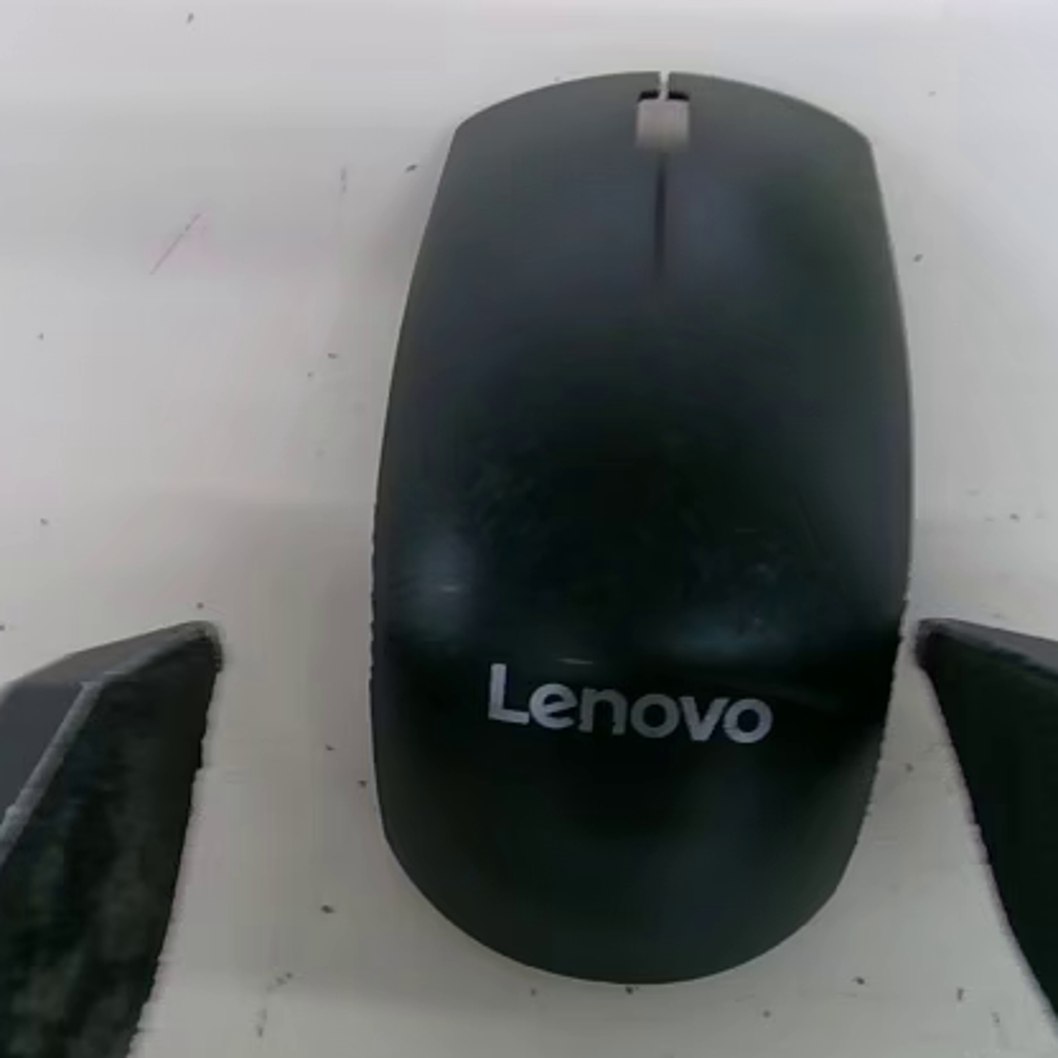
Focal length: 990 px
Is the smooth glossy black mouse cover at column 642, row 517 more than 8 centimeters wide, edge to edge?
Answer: No
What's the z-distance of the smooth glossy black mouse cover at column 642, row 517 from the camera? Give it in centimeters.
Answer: Approximately 9.3 centimeters
